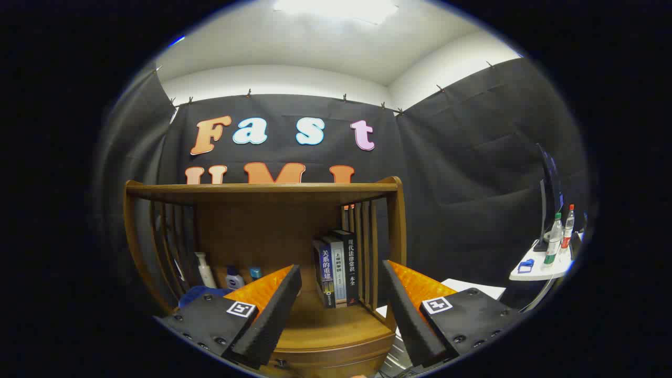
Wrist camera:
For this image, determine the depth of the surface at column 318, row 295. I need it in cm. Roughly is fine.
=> about 51 centimeters
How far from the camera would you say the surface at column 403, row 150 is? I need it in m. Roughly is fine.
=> about 1.42 meters
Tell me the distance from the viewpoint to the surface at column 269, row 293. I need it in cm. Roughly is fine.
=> about 9 centimeters
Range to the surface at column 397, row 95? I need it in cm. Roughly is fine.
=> about 172 centimeters
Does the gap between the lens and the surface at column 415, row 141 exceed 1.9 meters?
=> no
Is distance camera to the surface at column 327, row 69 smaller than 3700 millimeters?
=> yes
